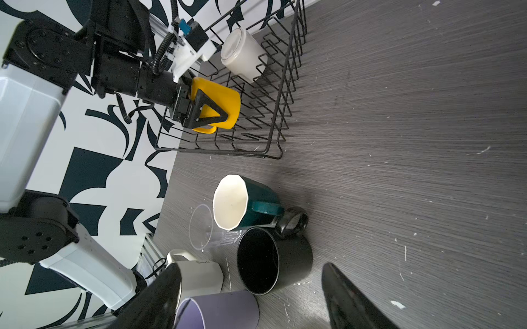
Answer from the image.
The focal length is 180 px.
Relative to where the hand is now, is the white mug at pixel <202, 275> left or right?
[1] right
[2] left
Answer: [2] left
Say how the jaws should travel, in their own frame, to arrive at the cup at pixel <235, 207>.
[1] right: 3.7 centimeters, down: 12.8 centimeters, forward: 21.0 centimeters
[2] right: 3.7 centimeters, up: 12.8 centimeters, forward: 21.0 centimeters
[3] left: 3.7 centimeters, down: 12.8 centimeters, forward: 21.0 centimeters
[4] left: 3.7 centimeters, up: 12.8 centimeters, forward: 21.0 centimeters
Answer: [3] left: 3.7 centimeters, down: 12.8 centimeters, forward: 21.0 centimeters
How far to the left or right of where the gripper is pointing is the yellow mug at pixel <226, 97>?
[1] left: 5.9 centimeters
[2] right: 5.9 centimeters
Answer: [1] left: 5.9 centimeters
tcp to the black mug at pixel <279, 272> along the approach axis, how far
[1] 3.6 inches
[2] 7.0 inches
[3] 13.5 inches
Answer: [1] 3.6 inches
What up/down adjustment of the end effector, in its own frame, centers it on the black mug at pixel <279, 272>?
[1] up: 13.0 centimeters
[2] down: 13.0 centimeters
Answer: [2] down: 13.0 centimeters
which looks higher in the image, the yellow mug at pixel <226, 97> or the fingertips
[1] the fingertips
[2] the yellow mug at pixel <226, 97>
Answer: [2] the yellow mug at pixel <226, 97>
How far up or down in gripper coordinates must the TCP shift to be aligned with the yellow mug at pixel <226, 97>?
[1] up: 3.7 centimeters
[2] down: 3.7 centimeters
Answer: [1] up: 3.7 centimeters
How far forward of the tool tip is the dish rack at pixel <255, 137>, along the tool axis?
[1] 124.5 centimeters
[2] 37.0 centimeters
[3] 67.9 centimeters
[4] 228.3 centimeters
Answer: [2] 37.0 centimeters
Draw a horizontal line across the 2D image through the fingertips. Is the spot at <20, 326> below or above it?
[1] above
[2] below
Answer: [2] below
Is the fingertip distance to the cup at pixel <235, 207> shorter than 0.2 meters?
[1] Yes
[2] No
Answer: [2] No
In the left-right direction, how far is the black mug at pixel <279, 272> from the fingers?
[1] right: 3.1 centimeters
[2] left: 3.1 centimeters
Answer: [1] right: 3.1 centimeters
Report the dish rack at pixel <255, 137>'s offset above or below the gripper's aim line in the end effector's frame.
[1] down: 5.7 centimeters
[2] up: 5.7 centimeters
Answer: [1] down: 5.7 centimeters
